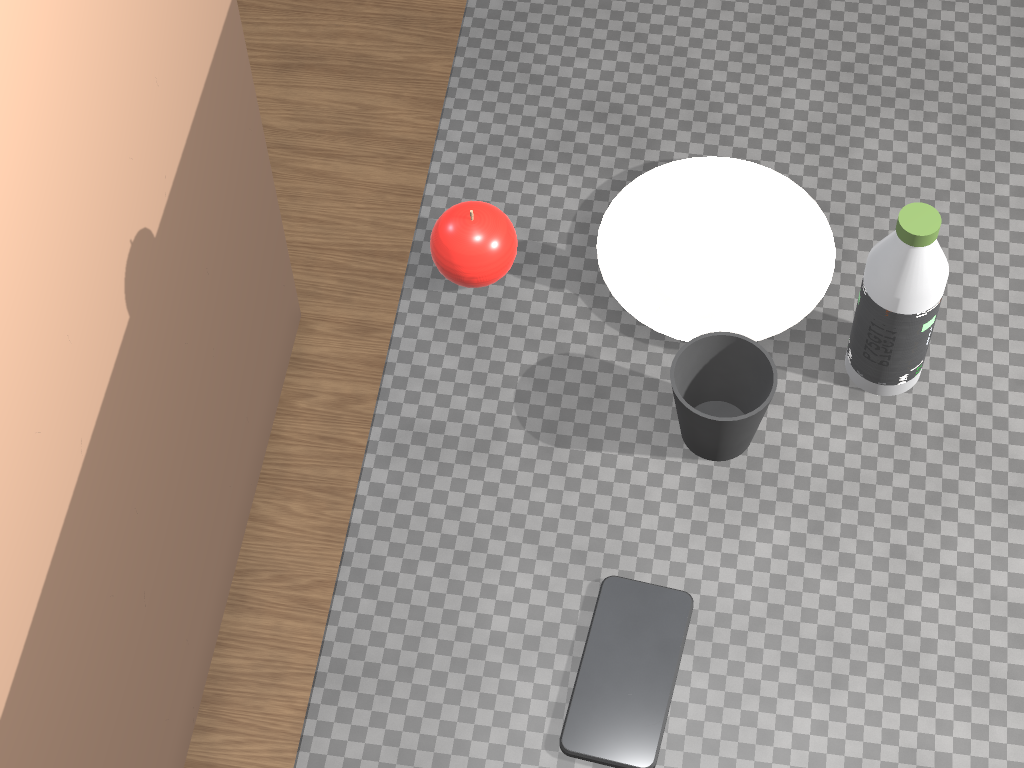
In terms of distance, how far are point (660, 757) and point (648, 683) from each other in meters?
0.053

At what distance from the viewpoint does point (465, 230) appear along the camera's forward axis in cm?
146.5

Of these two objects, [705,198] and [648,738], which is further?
[705,198]

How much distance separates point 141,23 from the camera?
64.67 inches

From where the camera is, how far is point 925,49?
1.644m

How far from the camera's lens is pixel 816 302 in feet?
4.839

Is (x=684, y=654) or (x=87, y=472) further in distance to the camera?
(x=87, y=472)

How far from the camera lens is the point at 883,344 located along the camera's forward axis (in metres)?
1.391

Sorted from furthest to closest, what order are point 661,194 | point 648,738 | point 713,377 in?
point 661,194
point 713,377
point 648,738

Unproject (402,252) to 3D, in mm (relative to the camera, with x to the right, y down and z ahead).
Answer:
(-145, -174, 2465)

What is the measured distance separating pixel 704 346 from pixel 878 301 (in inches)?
5.22

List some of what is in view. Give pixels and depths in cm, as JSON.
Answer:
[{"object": "bottle", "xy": [898, 304], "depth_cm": 134.6}, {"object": "phone", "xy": [627, 674], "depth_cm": 131.3}]

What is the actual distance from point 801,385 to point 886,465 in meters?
0.094

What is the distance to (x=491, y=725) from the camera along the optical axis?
4.274 feet

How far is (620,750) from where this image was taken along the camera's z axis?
1.282 meters

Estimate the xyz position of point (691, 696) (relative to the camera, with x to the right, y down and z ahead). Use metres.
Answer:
(0.126, 0.220, 1.311)

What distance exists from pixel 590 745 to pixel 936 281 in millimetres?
412

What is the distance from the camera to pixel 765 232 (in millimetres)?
1531
